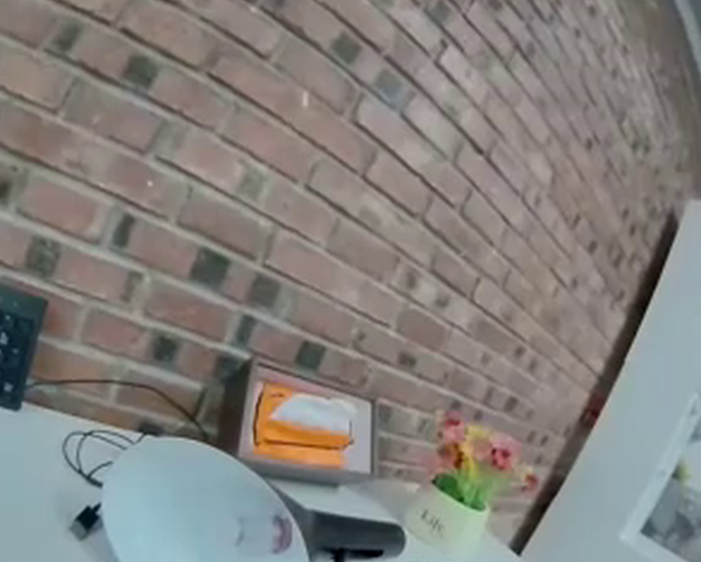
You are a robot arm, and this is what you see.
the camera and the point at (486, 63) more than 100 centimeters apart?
no
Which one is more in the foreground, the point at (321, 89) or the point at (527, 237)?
The point at (321, 89) is the nearer one.
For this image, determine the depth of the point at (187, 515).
Roughly 19.7 centimeters.
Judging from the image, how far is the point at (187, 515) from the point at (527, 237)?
It's about 73.0 centimeters.
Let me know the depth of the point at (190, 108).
Approximately 42.7 centimeters.
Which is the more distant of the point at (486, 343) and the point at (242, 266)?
the point at (486, 343)
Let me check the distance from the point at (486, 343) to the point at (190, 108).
Around 62.5 centimeters.
